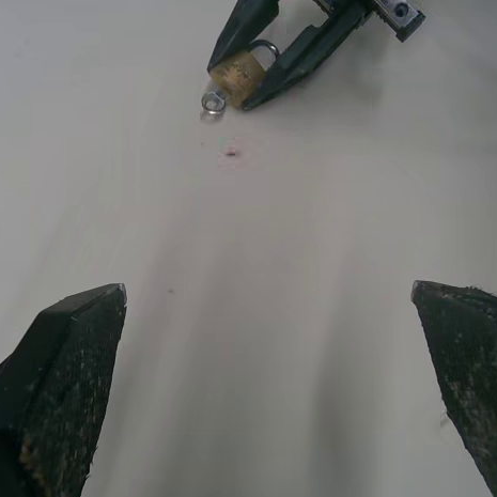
Q: What's the minimum gripper opening that fits around the small golden-yellow brass padlock in centimetres? Format: JSON
A: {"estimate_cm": 2.2}
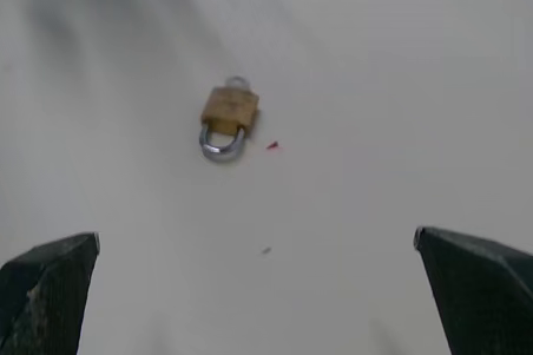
Q: What's the minimum gripper opening that fits around the brass padlock in centimetres? Format: JSON
A: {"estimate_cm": 2.3}
